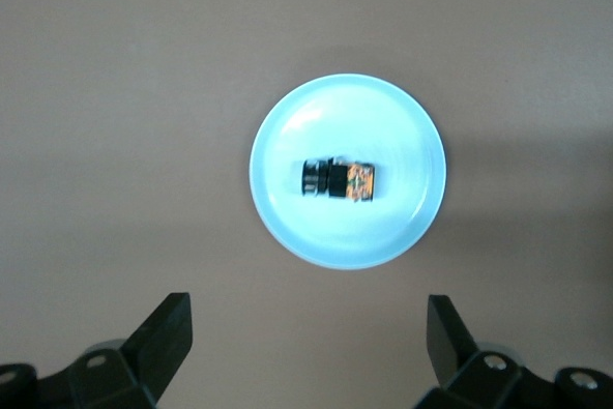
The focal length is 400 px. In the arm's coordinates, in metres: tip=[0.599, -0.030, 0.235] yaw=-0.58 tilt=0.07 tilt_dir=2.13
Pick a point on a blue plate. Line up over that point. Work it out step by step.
Blue plate: at (357, 118)
Where the gripper would land: (339, 214)
Gap right in the image ≈ 0.019 m
Gap up in the image ≈ 0.093 m
Image right, in the arm's axes = (cos(yaw), sin(yaw)) = (cos(-0.58), sin(-0.58)) = (0.836, -0.548)
Image up, in the arm's axes = (-sin(yaw), cos(yaw)) = (0.548, 0.836)
Move = gap right × image right + gap up × image up = 0.019 × (0.836, -0.548) + 0.093 × (0.548, 0.836) = (0.067, 0.067) m
Goal = tip + move = (0.599, -0.030) + (0.067, 0.067) = (0.666, 0.037) m
Distance to move = √(0.067² + 0.067²) = 0.095 m
Lined up before the move (within 0.02 m)? 0.095 ≥ 0.02, so no
